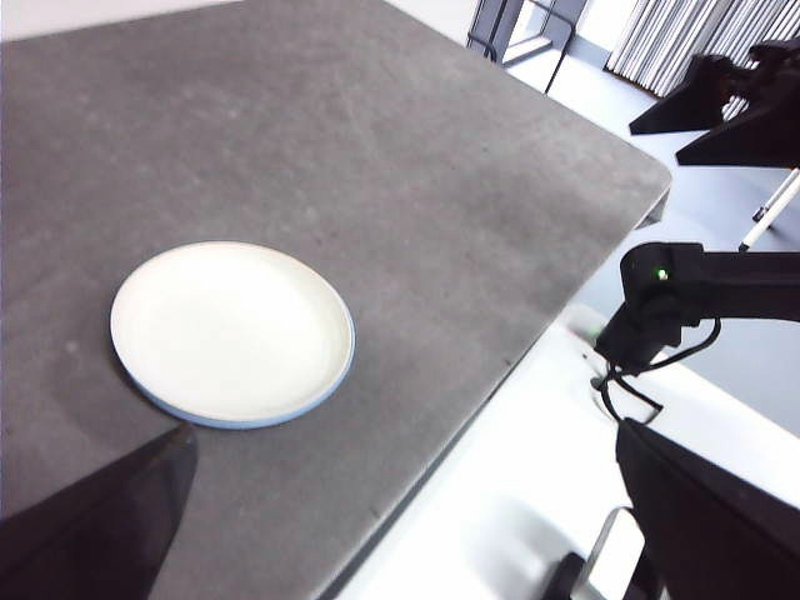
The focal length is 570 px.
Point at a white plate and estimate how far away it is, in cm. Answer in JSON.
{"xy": [228, 328], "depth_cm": 53.2}
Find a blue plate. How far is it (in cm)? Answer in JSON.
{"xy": [328, 386], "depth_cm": 50.7}
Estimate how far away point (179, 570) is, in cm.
39.1
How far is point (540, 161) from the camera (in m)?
0.903
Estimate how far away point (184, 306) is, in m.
0.536
